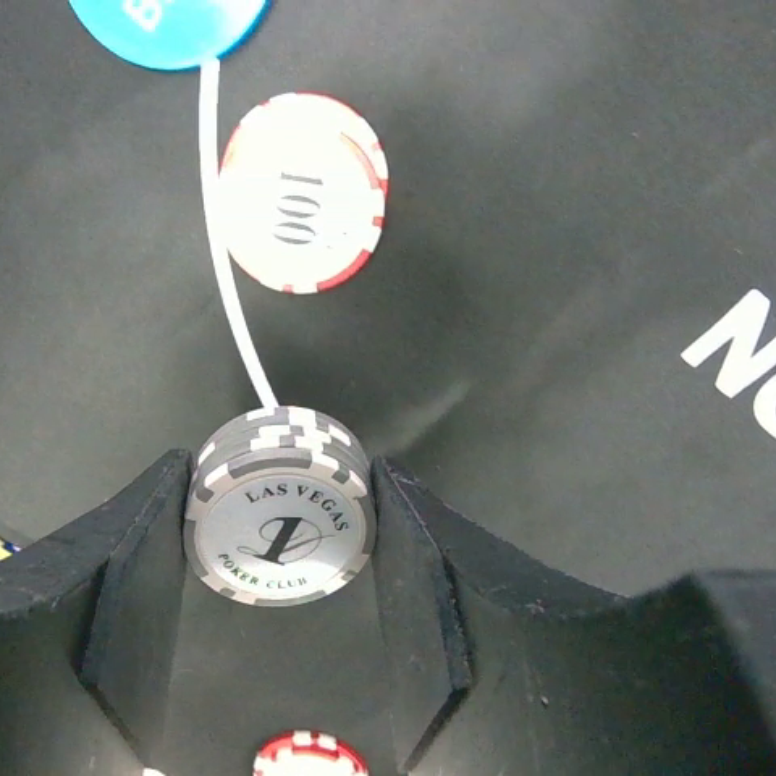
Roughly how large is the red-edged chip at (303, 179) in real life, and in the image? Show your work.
Physical span ≈ 4.6 cm
Endpoints: (303, 94), (303, 293)
Apparent span = 293 - 94 = 199 px
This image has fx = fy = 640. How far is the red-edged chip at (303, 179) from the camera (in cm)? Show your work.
Depth = focal length · physical span / apparent span = 640 · 4.6 / 199 = 14.8 cm
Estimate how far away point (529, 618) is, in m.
0.05
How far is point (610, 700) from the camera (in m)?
0.05
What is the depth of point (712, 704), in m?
0.04
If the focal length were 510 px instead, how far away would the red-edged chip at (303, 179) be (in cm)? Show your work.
Depth = focal length · physical span / apparent span = 510 · 4.6 / 199 = 11.8 cm
